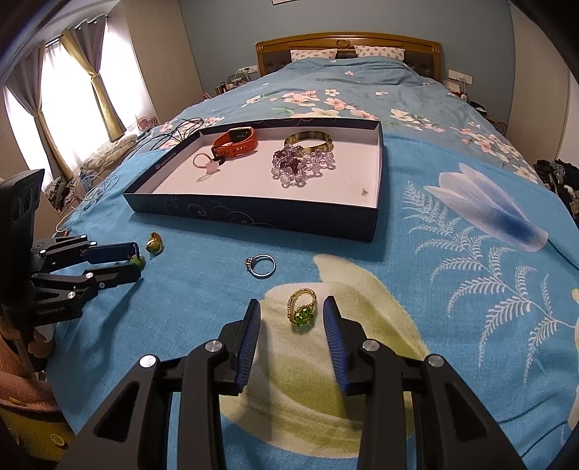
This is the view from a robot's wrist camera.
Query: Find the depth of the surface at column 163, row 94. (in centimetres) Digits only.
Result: 171.5
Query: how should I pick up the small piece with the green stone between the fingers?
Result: Close the fingers slowly and grip it lightly so the thin gold-colored loop doesn't bend.
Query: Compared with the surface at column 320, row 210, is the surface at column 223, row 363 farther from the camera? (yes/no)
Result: No
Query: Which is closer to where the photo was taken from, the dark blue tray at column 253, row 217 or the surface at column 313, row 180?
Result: dark blue tray at column 253, row 217
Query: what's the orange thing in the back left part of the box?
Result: a watch with an orange strap
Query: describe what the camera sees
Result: A gripper hovers over a bed with a blue floral cover, where small jewelry pieces lie near a shallow box holding a watch and other accessories, with a second gripper at the left.
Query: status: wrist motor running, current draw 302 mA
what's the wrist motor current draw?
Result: 302 mA
